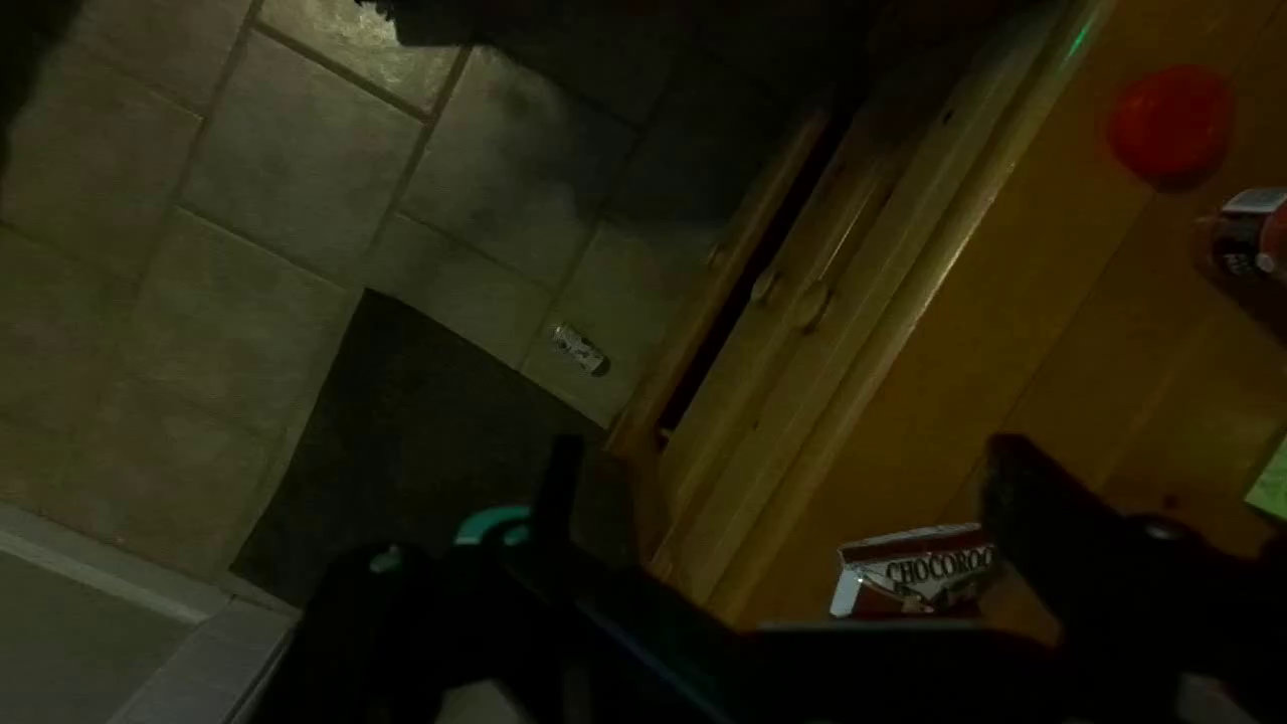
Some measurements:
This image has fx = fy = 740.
How much distance lies between the foil wrapper seen at (914,572) and the bottle seen at (1252,236), point to point? Tell me briefly.

My estimate is 250 mm.

check: width of the lid < 100 mm? Answer yes or no.

Yes

What's the camera depth reading for the foil wrapper? Tell me briefly.

That's 411 mm.

